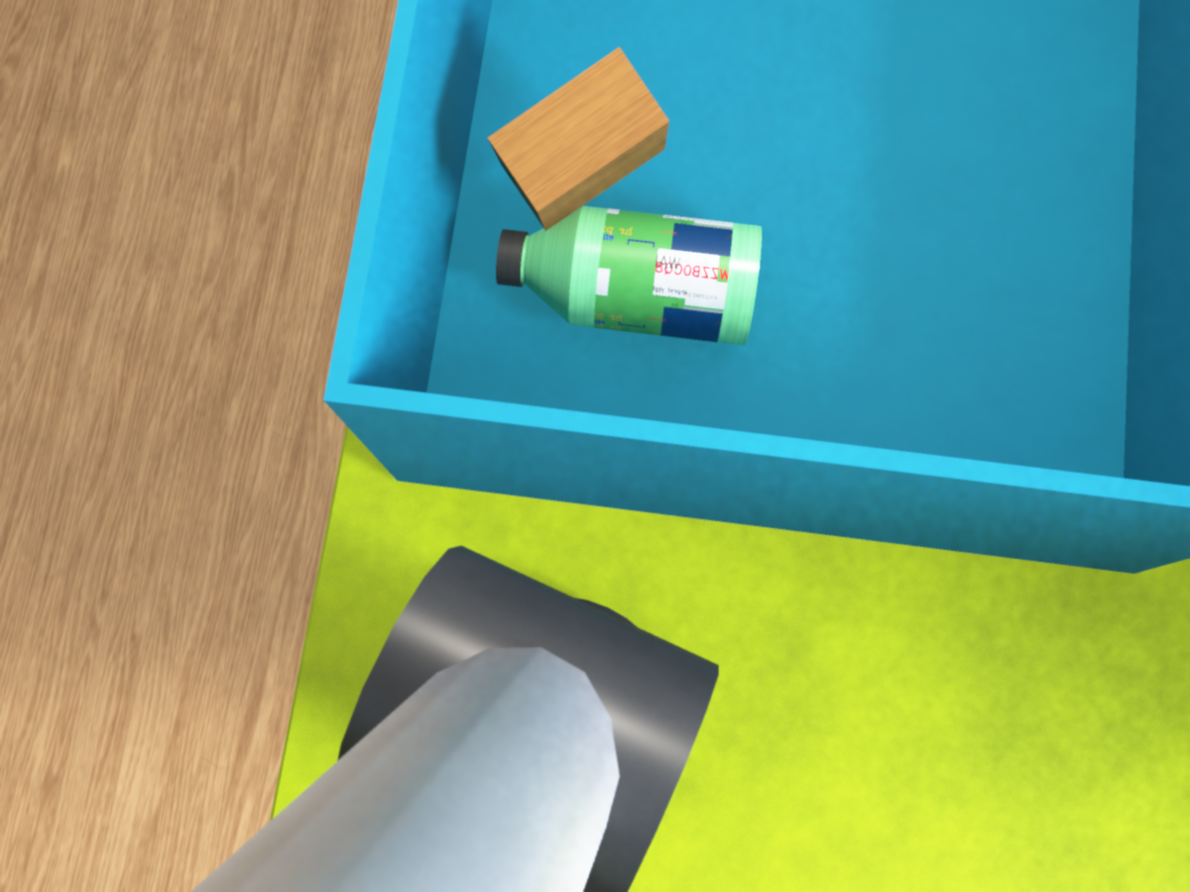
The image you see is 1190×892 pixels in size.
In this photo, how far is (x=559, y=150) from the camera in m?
0.57

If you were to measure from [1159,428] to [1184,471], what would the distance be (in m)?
0.04

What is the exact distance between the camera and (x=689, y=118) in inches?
27.40

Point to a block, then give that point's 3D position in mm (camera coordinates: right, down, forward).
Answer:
(581, 139), at (-6, -146, 567)

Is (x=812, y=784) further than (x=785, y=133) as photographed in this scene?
No

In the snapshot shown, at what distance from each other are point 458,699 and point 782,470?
215 mm

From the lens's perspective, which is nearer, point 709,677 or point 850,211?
point 709,677

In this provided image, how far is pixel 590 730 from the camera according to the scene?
36.2cm

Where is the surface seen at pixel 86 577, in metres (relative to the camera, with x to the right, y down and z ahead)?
(-0.558, 0.144, 1.306)

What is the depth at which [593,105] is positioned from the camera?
1.858ft

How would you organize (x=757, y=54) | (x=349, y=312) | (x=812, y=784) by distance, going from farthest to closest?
1. (x=757, y=54)
2. (x=812, y=784)
3. (x=349, y=312)

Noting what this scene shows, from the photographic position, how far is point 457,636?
1.301ft

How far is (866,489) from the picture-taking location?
1.698 ft

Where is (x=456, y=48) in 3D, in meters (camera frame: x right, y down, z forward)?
(-0.073, -0.210, 0.627)

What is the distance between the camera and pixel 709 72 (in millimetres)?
702

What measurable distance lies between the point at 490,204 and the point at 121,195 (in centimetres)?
89.1

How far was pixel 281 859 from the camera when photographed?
0.22 metres

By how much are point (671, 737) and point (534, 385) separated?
308 millimetres
